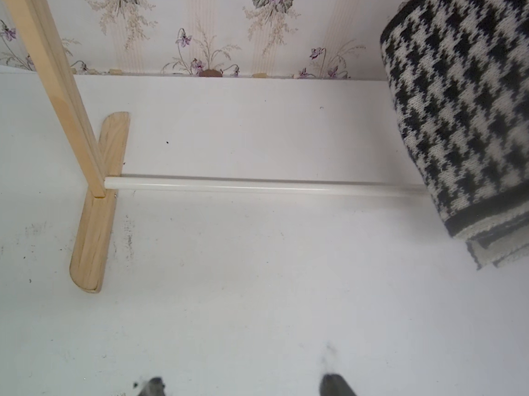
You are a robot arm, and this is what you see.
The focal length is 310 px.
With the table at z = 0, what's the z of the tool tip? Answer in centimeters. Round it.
about 22 cm
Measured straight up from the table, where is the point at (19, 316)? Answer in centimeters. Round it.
about 0 cm
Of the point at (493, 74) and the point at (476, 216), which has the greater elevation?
the point at (493, 74)
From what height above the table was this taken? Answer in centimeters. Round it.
about 33 cm
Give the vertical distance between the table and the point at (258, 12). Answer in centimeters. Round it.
about 7 cm
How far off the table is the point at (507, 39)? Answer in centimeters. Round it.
about 21 cm
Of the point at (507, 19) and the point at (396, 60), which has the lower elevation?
the point at (396, 60)
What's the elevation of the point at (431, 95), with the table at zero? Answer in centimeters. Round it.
about 15 cm
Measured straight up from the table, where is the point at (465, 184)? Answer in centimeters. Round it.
about 14 cm
